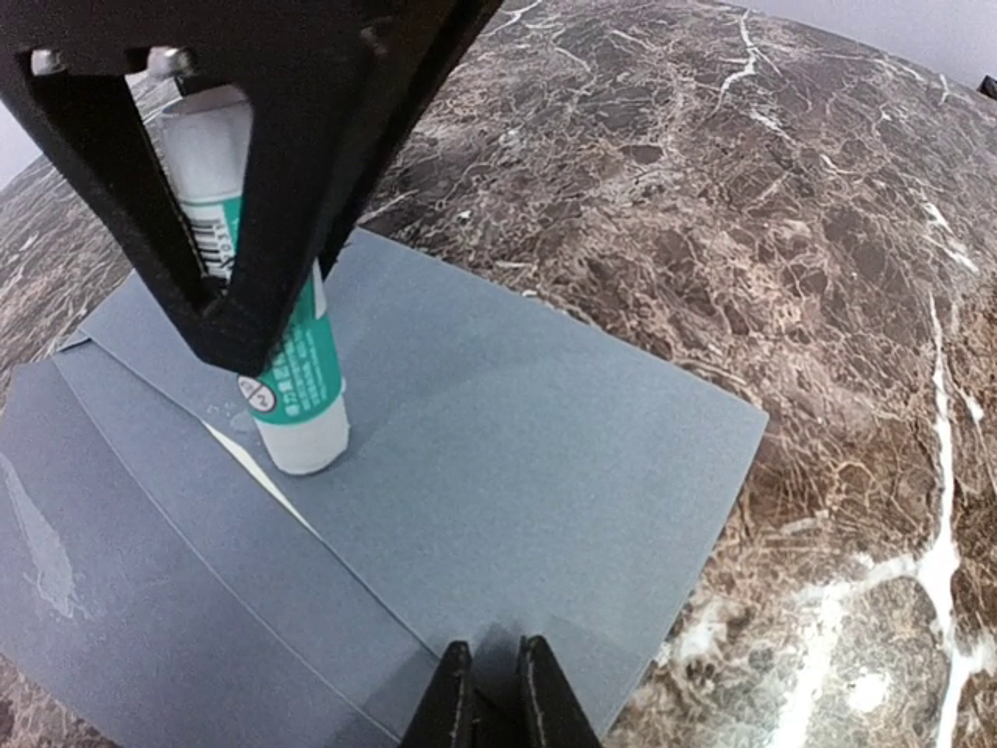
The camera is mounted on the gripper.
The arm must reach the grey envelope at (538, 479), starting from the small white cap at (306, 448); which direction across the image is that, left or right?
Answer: right
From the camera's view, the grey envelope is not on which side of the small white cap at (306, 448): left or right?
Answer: left
